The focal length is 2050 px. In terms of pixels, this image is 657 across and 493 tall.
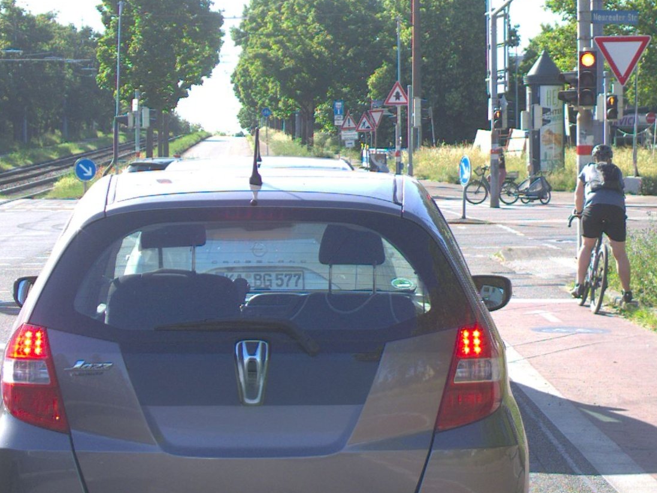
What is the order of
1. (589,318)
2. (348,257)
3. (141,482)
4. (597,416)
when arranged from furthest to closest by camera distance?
(589,318) > (597,416) > (348,257) > (141,482)

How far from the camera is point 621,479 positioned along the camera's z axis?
1027 cm

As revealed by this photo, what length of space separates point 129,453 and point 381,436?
0.72 meters

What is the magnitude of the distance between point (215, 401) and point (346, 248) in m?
1.61

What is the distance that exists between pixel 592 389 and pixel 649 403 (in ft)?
2.52

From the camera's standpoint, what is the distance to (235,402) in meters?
5.91

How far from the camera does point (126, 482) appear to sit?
19.1 ft

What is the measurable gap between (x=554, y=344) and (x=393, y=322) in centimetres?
1038

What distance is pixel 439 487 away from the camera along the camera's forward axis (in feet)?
19.2

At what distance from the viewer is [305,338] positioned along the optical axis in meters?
7.35

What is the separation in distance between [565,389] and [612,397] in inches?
18.7

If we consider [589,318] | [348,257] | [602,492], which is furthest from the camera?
[589,318]

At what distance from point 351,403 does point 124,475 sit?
0.69m

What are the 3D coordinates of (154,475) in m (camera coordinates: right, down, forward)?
(-0.49, 0.65, 5.87)

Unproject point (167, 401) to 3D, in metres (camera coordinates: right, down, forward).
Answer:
(-0.44, 0.42, 5.66)

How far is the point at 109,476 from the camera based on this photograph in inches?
231

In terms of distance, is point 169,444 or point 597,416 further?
point 597,416

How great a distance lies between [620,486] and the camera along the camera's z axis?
10.0 meters

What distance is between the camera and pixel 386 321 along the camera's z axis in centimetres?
734

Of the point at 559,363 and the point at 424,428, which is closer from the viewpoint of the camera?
the point at 424,428

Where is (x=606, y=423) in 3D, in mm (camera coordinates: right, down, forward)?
(1689, 1068, 12475)

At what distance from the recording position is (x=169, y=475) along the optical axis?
5866 mm

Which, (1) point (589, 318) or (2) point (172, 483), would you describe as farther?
(1) point (589, 318)
